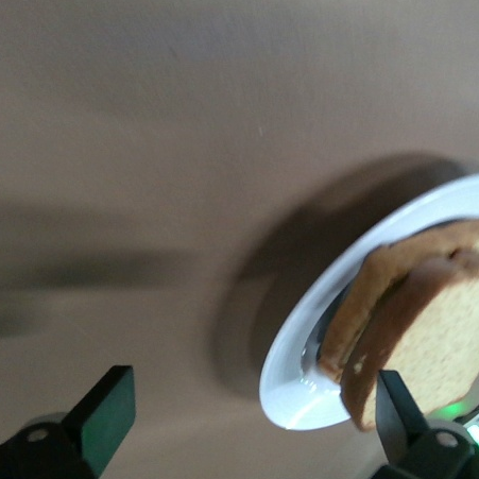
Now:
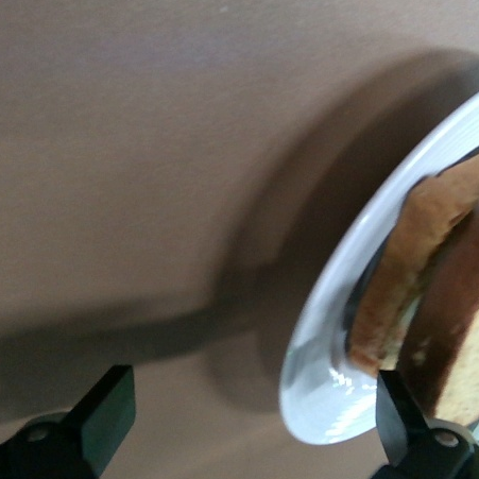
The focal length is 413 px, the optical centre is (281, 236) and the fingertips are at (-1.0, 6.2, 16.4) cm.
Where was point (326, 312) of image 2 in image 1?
[302, 328]
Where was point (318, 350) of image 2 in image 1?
[292, 355]
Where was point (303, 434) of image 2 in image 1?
[273, 418]
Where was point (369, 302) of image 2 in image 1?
[336, 324]
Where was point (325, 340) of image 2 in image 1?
[299, 348]
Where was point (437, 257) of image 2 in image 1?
[382, 301]
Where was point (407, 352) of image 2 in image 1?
[350, 363]
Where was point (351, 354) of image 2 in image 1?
[320, 362]
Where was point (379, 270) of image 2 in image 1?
[345, 303]
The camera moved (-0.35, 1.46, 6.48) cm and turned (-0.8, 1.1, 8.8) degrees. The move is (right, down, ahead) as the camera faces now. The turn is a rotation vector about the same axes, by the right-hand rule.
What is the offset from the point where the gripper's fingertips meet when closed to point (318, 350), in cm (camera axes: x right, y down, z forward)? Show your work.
In image 1: (292, 355)
Lens distortion: small
Without the rotation = (292, 355) rotated by (0.8, -1.1, -8.8) degrees = (302, 346)
Parallax in x = 302 - 318 = -16 px
Pixels from centre = 302 - 281 = 21 px
Depth = (focal length * move right - pixels from centre * move ahead) / parallax = (413 * (-0.35) - 21 * 6.48) / (-16) = (-144.55 - 136.08) / (-16) = -280.63 / (-16) = 17.5 cm
Right of the camera = (x - centre x) * depth / focal length = (318 - 281) * 17.5 / 413 = 1.6 cm
Down from the camera = (y - centre y) * depth / focal length = (350 - 236) * 17.5 / 413 = 4.8 cm
From the fingertips = (right, down, depth) - fingertips = (1.6, 4.8, 17.5) - (-1.0, 6.2, 16.4) = (2.6, -1.4, 1.1) cm
Between the fingers? maybe
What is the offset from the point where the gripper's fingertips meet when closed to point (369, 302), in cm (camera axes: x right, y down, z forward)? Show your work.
In image 1: (336, 324)
Lens distortion: small
Without the rotation = (336, 324) rotated by (0.8, -1.1, -8.8) degrees = (340, 309)
Parallax in x = 340 - 369 = -29 px
Pixels from centre = 340 - 281 = 59 px
Depth = (focal length * move right - pixels from centre * move ahead) / parallax = (413 * (-0.35) - 59 * 6.48) / (-29) = (-144.55 - 382.32) / (-29) = -526.87 / (-29) = 18.2 cm
Right of the camera = (x - centre x) * depth / focal length = (369 - 281) * 18.2 / 413 = 3.9 cm
Down from the camera = (y - centre y) * depth / focal length = (302 - 236) * 18.2 / 413 = 2.9 cm
From the fingertips = (right, down, depth) - fingertips = (3.9, 2.9, 18.2) - (-1.0, 6.2, 16.4) = (4.9, -3.3, 1.8) cm
Between the fingers? no
